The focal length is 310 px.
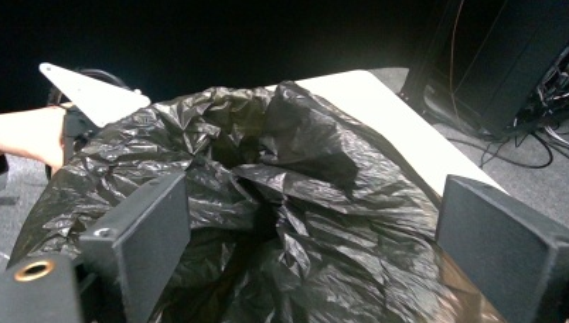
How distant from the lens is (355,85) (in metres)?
0.63

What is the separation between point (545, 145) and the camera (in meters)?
1.59

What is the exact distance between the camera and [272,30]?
3.918 ft

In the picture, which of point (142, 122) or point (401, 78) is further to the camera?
point (401, 78)

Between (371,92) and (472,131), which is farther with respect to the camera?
(472,131)

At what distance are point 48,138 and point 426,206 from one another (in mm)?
370

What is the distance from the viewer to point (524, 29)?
1.22 meters

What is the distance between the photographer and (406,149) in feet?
1.66

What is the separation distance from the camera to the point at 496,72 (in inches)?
53.66

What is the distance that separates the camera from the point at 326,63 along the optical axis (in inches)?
55.35

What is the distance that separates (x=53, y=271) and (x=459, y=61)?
1709 mm

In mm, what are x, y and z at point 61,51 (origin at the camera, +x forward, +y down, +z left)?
(982, -354, 718)

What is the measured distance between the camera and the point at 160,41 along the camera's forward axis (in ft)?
3.52

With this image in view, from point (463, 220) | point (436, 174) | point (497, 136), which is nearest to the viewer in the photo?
point (463, 220)

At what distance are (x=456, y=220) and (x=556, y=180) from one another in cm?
179.8

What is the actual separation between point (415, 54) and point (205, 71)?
1005 millimetres

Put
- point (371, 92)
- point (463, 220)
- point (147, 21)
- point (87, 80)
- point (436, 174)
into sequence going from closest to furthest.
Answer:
point (463, 220) < point (87, 80) < point (436, 174) < point (371, 92) < point (147, 21)

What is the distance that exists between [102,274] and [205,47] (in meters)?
1.20

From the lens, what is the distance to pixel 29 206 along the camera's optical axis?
1.19 m

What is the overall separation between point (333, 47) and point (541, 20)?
78.3 centimetres

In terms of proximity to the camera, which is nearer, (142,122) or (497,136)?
(142,122)

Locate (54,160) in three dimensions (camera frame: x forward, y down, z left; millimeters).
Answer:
(331, -1, 251)

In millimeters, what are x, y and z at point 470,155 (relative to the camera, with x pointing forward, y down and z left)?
(1509, -31, -914)
